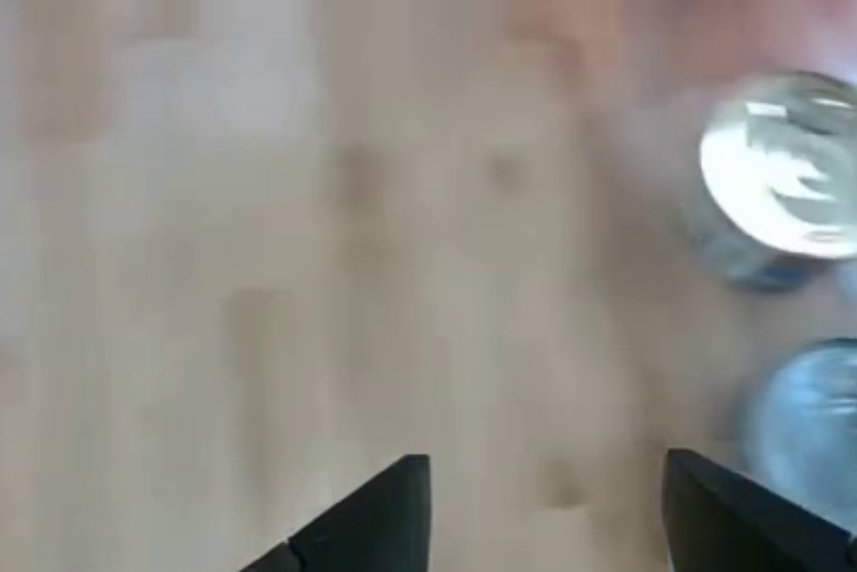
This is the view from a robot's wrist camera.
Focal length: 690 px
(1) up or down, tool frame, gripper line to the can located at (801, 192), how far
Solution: 28 mm up
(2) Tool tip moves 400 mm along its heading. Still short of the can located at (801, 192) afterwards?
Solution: no
